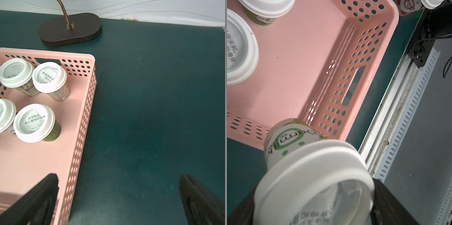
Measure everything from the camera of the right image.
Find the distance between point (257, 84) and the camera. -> 0.202 m
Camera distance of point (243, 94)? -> 0.193 m
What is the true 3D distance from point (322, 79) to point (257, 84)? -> 0.112 m
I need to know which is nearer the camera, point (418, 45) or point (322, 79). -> point (322, 79)
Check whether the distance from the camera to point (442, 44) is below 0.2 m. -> no
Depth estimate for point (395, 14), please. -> 0.227 m
